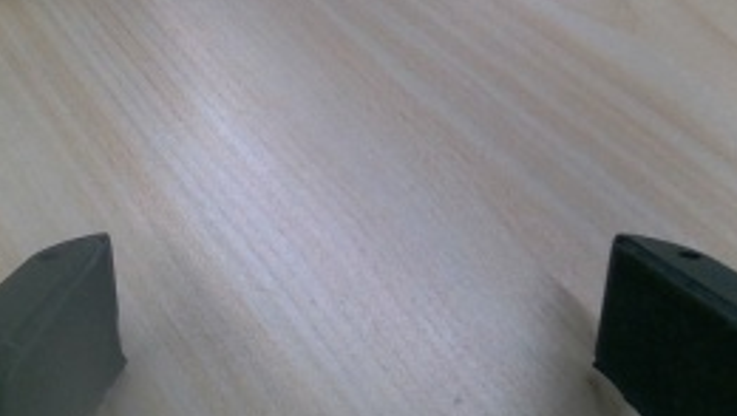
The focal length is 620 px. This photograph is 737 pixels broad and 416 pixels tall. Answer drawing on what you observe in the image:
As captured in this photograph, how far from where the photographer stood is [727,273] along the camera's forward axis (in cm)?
7.9

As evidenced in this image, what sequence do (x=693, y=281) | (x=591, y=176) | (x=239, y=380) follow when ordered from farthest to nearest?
(x=591, y=176), (x=239, y=380), (x=693, y=281)

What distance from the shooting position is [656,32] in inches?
5.63

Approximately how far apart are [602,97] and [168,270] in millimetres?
94

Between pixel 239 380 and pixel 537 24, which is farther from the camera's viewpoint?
pixel 537 24

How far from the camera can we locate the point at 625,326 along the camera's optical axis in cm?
8.6

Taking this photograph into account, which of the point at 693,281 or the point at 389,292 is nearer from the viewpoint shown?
the point at 693,281

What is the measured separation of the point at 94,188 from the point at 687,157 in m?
0.12

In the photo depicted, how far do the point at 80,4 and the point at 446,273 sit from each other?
0.10 meters

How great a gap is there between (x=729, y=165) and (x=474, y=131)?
0.05 metres

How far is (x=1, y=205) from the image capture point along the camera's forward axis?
0.11 meters

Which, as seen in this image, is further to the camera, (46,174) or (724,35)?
(724,35)

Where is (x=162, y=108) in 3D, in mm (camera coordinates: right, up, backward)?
(-42, 20, -123)

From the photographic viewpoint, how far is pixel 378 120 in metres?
0.13

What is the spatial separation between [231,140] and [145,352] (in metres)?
0.04

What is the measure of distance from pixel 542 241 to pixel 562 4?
60 mm

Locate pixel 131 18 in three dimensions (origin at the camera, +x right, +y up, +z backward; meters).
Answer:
(-0.053, 0.042, -0.133)

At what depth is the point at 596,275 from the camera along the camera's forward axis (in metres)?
0.12

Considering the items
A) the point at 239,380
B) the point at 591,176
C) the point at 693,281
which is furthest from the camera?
the point at 591,176

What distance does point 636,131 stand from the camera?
131 millimetres

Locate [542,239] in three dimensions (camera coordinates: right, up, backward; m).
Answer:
(0.032, -0.006, -0.117)

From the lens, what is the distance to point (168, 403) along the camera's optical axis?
9.7 cm

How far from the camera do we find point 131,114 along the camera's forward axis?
0.12m
